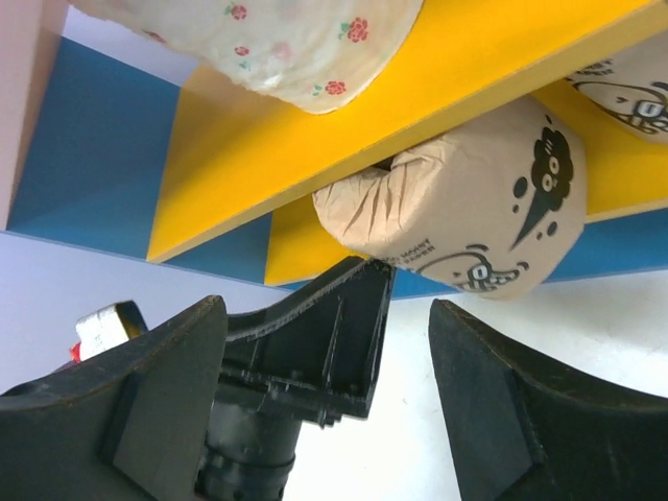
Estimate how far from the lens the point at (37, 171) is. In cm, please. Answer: Roughly 40.4cm.
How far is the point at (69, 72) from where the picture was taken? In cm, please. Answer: Roughly 43.4cm.
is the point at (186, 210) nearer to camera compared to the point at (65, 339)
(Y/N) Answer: Y.
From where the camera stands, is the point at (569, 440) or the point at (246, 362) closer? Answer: The point at (569, 440).
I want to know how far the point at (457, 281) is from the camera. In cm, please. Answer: Roughly 22.8cm.
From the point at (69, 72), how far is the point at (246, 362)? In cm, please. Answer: Roughly 37.6cm.
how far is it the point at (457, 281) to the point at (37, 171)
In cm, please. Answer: Roughly 38.2cm.
